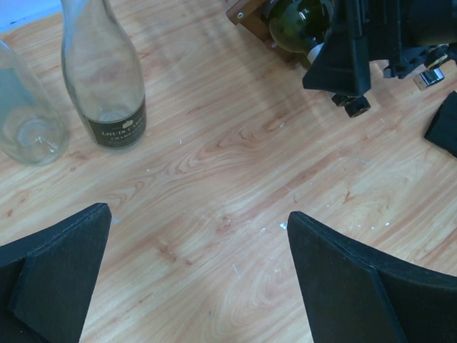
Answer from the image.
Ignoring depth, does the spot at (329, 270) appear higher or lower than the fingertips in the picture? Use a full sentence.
The spot at (329, 270) is lower in the picture.
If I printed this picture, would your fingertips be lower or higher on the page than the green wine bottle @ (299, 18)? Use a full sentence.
In the picture, the fingertips appear lower than the green wine bottle @ (299, 18).
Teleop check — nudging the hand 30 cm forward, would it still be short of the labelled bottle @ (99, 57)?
No.
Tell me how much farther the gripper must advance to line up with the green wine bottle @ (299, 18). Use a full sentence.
Only counting the approach direction, the green wine bottle @ (299, 18) is forward of the fingertip plane by 27.4 cm.
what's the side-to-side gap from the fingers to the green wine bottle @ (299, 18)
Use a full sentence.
The TCP must translate sideways to align with the green wine bottle @ (299, 18), by 10.8 cm right.
